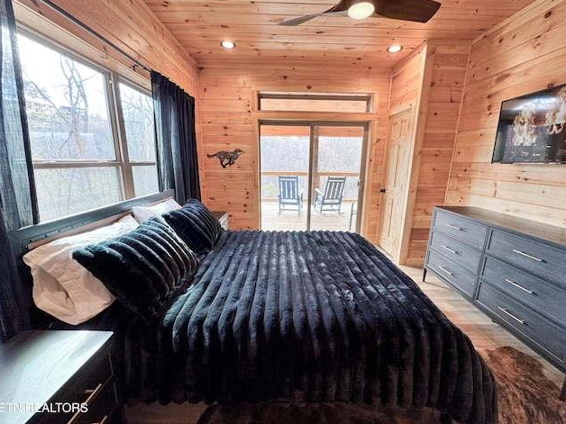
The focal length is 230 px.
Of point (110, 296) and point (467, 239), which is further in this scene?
point (467, 239)

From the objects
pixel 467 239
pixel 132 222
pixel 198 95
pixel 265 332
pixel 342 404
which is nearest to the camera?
pixel 265 332

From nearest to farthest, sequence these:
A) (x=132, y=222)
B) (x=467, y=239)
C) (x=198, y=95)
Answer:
(x=132, y=222) → (x=467, y=239) → (x=198, y=95)

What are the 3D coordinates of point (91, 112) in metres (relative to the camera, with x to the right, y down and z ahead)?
(-1.32, -0.69, 1.59)

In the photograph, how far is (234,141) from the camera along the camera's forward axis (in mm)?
3358

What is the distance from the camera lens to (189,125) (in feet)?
8.95

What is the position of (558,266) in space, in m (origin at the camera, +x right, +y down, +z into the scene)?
(1.58, 0.31, 1.30)

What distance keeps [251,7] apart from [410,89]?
78.5 inches

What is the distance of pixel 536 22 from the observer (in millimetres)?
1850

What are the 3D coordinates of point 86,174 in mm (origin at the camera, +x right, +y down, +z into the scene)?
(-1330, -257, 1567)

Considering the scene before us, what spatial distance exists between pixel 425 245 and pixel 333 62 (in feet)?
8.87

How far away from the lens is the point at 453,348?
3.30ft

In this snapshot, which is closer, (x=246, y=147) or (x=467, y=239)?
(x=467, y=239)

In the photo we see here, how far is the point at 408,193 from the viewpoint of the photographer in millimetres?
2783

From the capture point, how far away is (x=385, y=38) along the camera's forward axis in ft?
8.04

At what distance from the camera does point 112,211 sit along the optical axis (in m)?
1.60

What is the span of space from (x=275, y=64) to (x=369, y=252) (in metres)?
2.78

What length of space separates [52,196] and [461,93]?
3798 millimetres

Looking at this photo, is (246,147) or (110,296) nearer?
(110,296)

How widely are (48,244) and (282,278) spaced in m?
1.18

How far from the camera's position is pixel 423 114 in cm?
260

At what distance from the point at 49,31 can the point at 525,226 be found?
329 centimetres

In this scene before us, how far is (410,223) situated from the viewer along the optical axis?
114 inches
